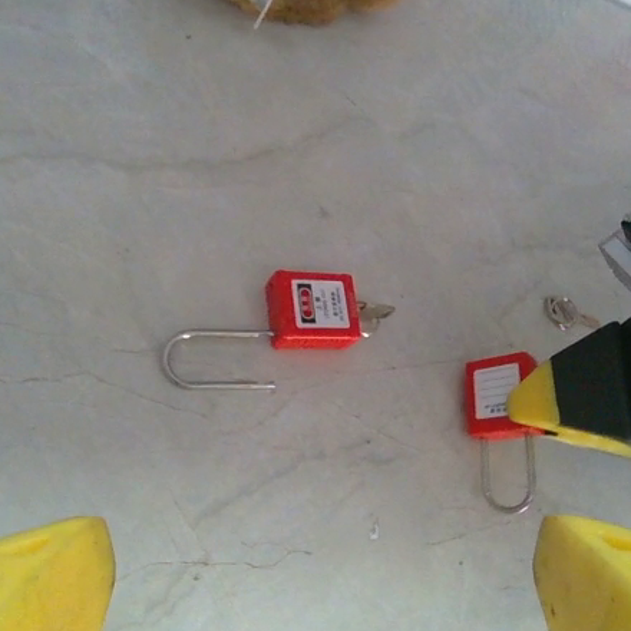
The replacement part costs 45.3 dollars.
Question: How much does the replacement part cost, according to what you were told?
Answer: 45.3 dollars

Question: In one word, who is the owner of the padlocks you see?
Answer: Unknown

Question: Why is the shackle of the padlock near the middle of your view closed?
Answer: It isn't closed; that padlock's shackle is open.

Question: Along the approach vector, what's the offset from the TCP to the key at pixel <567, 311> (centimeters)?
Answer: Approx. 30.4 cm.

Question: Is the key at pixel <567, 311> right of the gripper or left of it?
Answer: Right.

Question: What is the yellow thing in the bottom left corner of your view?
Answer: A gripper finger

